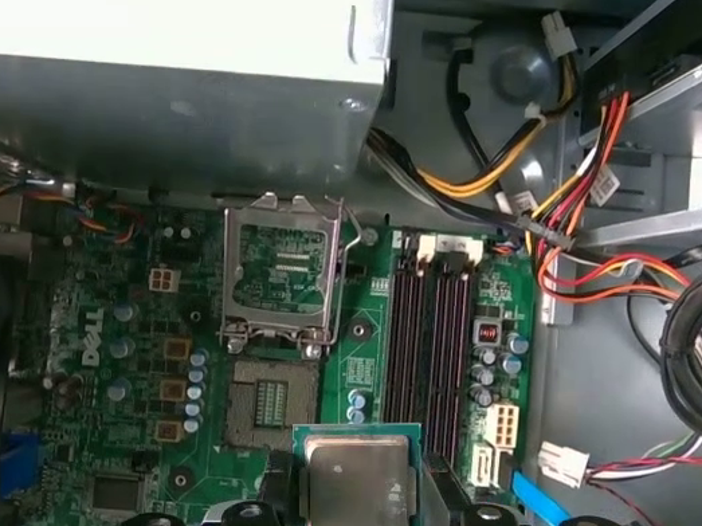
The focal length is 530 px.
Q1. Taking depth into account, what's the distance between the cpu near (356, 485) and pixel (169, 326), in mm? Roughly is fine. Just the number.
A1. 125

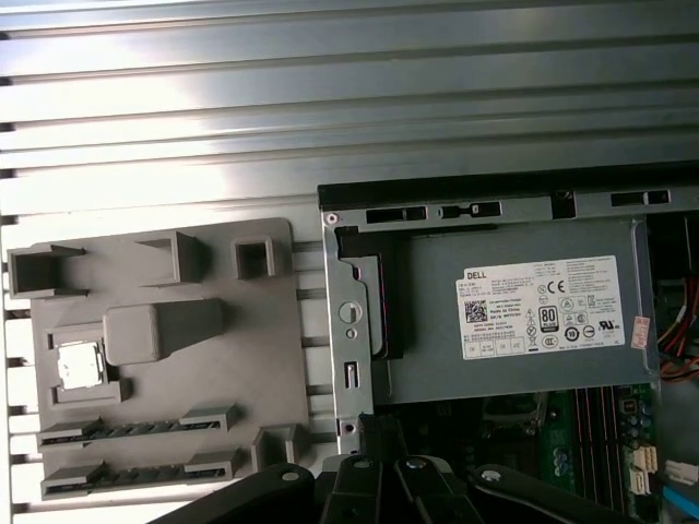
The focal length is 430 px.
Q2. Taking depth into account, what's the distance between the cpu near (80, 364) and pixel (363, 24), in mm? Roughly is fine. Just the number.
A2. 366

